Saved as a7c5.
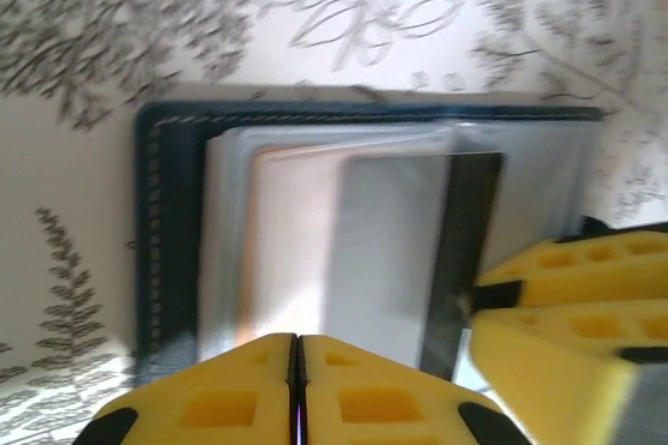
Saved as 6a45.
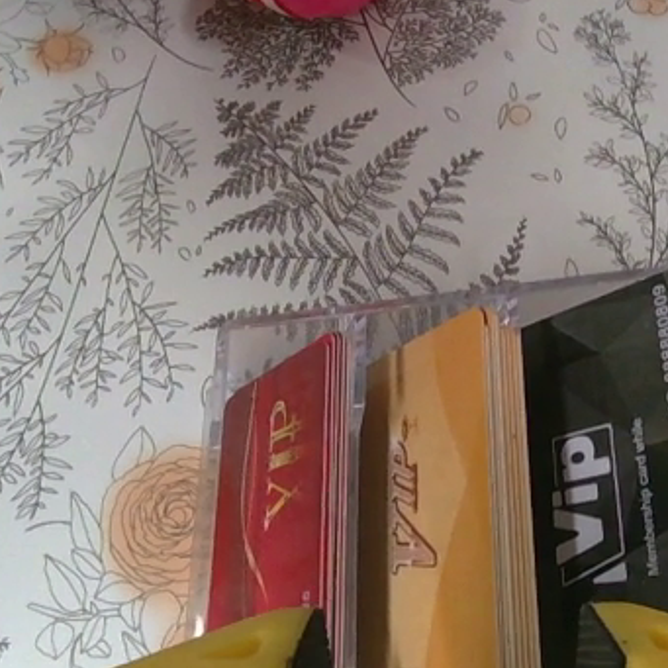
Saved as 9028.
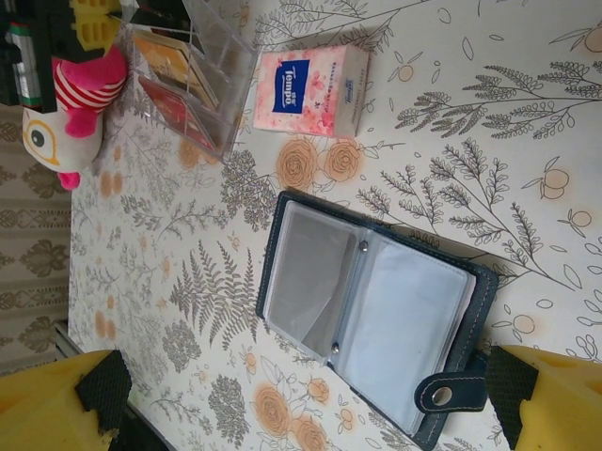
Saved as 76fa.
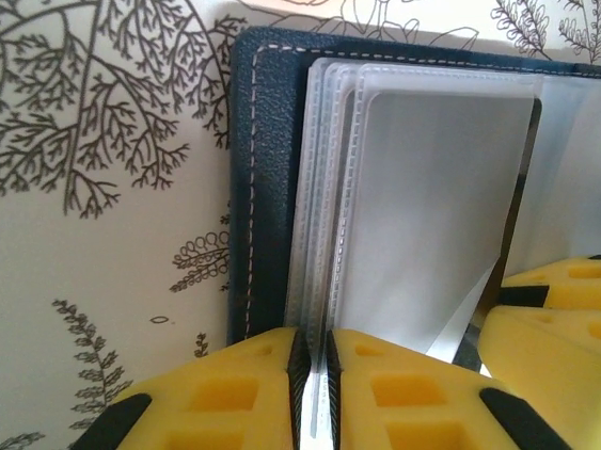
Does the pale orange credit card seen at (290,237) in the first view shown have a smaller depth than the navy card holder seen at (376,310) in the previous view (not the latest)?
yes

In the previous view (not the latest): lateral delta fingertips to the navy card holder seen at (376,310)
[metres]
right: 0.04 m

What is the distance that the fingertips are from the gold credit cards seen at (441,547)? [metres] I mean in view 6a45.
approximately 0.06 m

